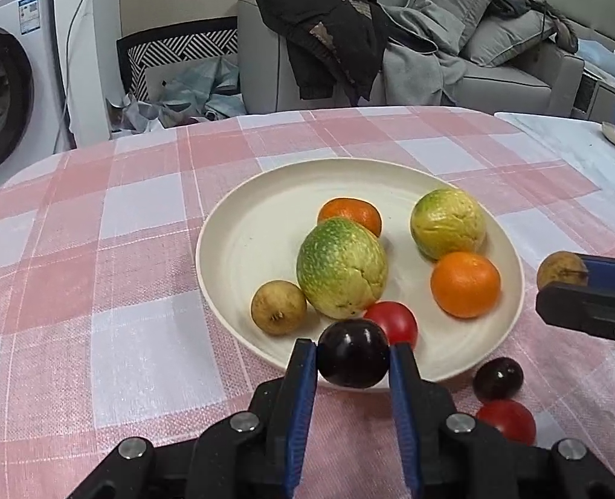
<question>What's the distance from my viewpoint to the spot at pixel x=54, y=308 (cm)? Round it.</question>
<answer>20 cm</answer>
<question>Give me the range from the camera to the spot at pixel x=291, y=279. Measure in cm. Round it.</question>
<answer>22 cm</answer>
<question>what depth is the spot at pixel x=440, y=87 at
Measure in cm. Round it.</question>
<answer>102 cm</answer>
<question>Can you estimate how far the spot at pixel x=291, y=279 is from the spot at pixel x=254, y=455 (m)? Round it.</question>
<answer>0.15 m</answer>
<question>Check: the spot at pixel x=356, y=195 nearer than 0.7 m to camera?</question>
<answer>yes</answer>
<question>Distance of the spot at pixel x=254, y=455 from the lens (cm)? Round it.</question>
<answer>7 cm</answer>
